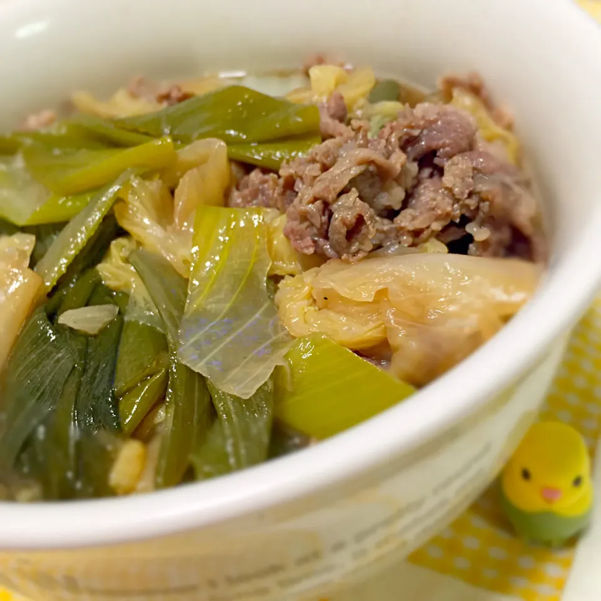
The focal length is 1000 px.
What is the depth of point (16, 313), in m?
0.21
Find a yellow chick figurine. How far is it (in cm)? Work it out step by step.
Pixel: (548, 485)
Endpoints: (544, 544), (553, 421)
Size in the image = √((553 − 544)² + (544 − 421)²) = 123 px
Actual size ≈ 2.7 cm
Distance = focal length × actual size ÷ size in the image = 1000 × 2.7 ÷ 123 = 22.0 cm
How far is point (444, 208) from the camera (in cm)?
21.0
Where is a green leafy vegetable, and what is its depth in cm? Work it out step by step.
Pixel: (180, 375)
Endpoints: (159, 255), (180, 479)
Size in the image = √((180 − 159)² + (479 − 255)²) = 225 px
Actual size ≈ 4.4 cm
Distance = focal length × actual size ÷ size in the image = 1000 × 4.4 ÷ 225 = 19.6 cm
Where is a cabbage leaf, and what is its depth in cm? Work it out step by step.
Pixel: (231, 302)
Endpoints: (226, 208), (239, 396)
Size in the image = √((239 − 226)² + (396 − 208)²) = 188 px
Actual size ≈ 3.9 cm
Distance = focal length × actual size ÷ size in the image = 1000 × 3.9 ÷ 188 = 20.7 cm
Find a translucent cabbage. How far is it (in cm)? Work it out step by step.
Pixel: (409, 305)
Endpoints: (279, 311), (531, 294)
Size in the image = √((531 − 279)² + (311 − 294)²) = 253 px
Actual size ≈ 5.0 cm
Distance = focal length × actual size ÷ size in the image = 1000 × 5.0 ÷ 253 = 19.8 cm
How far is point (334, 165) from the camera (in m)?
0.22
